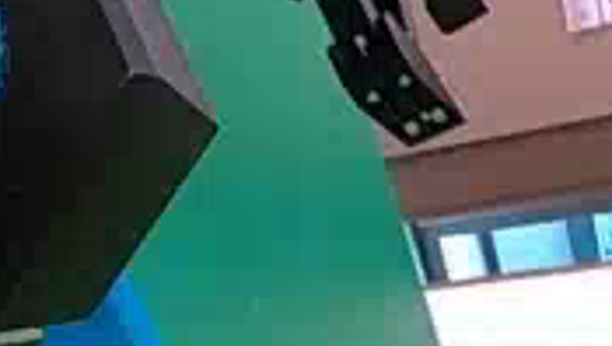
Where along the depth axis is the spot at pixel (x=494, y=228), counting from the camera in cm?
Answer: 383
In this image, is the spot at pixel (x=519, y=99) over 600 cm away from the camera? (Y/N)
Answer: N
how far away is the spot at pixel (x=211, y=312) from the camera in this shot
I need it in cm.
Answer: 64
